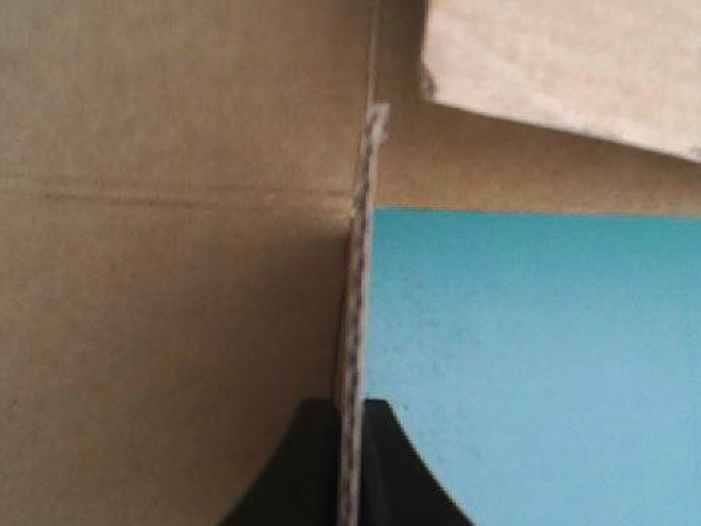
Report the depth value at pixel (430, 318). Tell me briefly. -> In camera coordinates, pixel (430, 318) has a depth of 14.9 inches.
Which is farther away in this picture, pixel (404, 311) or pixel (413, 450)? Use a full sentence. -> Of pixel (404, 311) and pixel (413, 450), the one sitting further away is pixel (404, 311).
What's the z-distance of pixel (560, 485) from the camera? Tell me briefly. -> The distance from the camera to pixel (560, 485) is 15.7 inches.
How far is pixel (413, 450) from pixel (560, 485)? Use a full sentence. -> The vector from pixel (413, 450) to pixel (560, 485) has a length of 13.1 inches.
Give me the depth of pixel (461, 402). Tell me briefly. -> The depth at pixel (461, 402) is 14.9 inches.
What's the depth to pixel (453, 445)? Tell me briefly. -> The distance between the lens and pixel (453, 445) is 14.8 inches.
